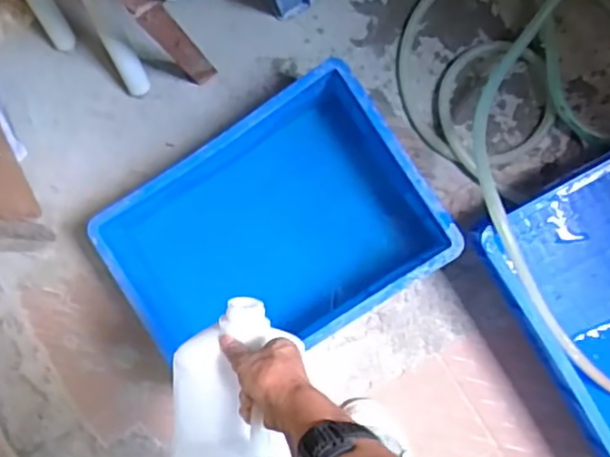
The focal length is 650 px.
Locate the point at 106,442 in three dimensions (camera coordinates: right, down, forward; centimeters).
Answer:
(-36.2, 39.0, 117.5)

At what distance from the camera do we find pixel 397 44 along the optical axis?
1141mm

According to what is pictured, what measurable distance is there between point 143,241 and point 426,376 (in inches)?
21.30

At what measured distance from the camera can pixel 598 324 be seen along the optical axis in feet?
3.66

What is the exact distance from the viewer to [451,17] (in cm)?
113.7

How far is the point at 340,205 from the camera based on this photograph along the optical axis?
1124 millimetres

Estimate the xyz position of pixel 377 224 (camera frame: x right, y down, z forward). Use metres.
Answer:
(0.121, -0.007, 1.104)

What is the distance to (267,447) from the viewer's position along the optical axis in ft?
2.00

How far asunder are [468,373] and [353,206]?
34.9 centimetres

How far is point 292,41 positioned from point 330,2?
0.09m

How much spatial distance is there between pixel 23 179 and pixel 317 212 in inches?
20.78

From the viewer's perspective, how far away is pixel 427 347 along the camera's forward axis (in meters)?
1.14

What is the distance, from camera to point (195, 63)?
107.2 cm

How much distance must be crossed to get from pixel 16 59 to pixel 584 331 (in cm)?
111.9

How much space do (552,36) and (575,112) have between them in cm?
13.0

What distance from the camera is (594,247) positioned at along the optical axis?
43.14 inches

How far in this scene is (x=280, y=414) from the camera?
1.709 feet

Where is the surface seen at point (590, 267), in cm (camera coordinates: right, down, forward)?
(46.9, 6.5, 109.5)
